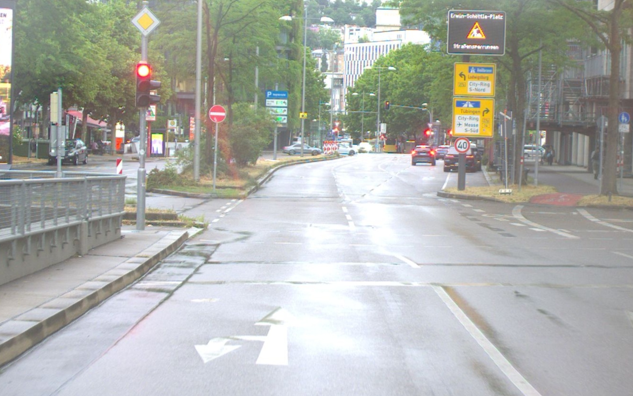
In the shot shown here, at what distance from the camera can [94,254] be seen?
23.3 meters

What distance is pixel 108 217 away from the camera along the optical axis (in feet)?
81.5

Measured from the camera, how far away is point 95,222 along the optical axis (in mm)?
23433

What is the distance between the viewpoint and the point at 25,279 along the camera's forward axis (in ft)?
60.1

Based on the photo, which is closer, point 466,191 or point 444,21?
point 466,191

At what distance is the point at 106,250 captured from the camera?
949 inches

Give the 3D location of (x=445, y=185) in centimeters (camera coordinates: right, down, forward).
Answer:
(472, -43, 5970)

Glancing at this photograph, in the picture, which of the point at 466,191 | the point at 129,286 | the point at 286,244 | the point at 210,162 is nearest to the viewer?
the point at 129,286

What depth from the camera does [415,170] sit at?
59.7 m

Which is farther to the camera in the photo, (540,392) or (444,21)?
(444,21)

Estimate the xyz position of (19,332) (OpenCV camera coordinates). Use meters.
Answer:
(-2.39, 1.08, 13.22)

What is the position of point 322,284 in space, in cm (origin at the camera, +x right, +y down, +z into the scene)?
(8, 109, 2069)

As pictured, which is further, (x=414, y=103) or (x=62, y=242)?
(x=414, y=103)

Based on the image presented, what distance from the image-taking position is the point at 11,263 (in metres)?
17.5

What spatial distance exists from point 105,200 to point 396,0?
4158cm

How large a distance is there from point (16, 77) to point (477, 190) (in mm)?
26089

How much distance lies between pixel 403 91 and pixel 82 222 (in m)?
38.3

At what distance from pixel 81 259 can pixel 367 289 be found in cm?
466

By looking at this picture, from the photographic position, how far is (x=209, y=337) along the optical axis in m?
14.5

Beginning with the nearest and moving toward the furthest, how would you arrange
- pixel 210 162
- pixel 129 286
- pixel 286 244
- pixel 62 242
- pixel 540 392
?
pixel 540 392 → pixel 129 286 → pixel 62 242 → pixel 286 244 → pixel 210 162

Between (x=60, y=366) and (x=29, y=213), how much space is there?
20.0 feet

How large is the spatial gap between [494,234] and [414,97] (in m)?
26.5

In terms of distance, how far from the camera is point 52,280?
1837cm
